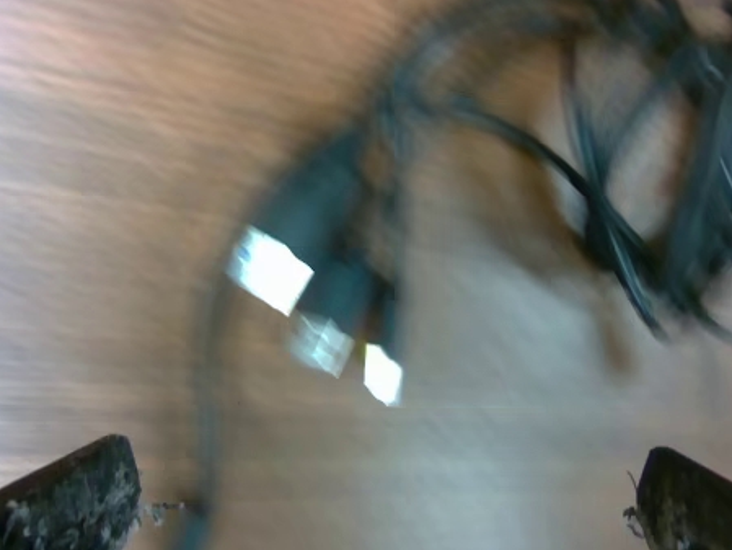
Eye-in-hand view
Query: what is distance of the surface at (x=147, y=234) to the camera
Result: around 12.2 cm
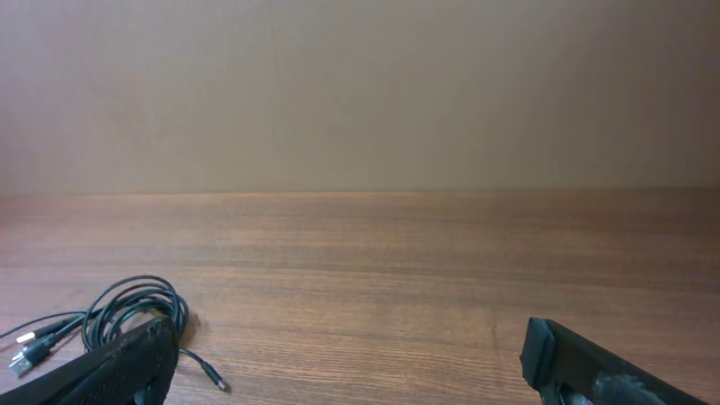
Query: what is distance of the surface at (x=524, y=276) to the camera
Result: around 39.6 cm
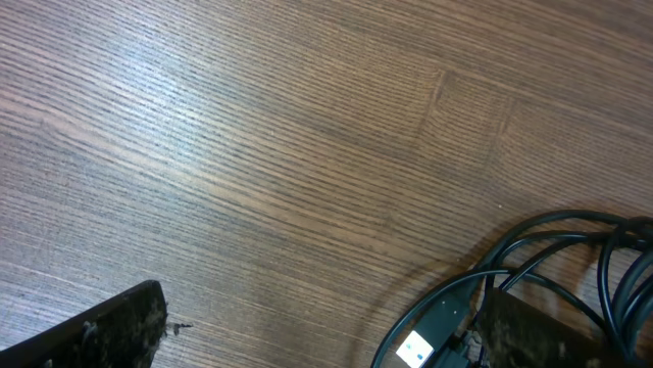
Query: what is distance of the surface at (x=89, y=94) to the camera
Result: around 15.1 cm
